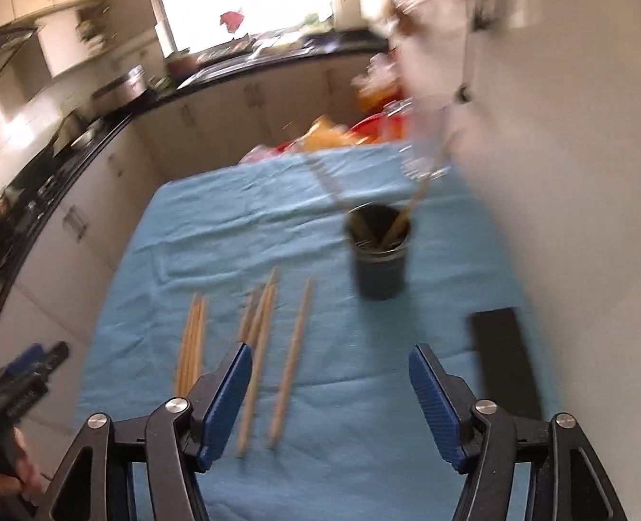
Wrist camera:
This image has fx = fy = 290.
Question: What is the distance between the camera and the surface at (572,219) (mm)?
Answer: 329 millimeters.

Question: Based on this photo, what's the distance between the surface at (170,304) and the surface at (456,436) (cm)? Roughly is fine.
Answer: 45 centimeters.

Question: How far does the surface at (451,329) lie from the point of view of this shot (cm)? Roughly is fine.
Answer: 33 centimeters.

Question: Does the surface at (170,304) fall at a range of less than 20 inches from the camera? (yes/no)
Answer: Yes.

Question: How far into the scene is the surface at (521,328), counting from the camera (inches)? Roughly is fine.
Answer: 12 inches.

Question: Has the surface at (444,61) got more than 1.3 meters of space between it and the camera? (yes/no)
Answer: No.

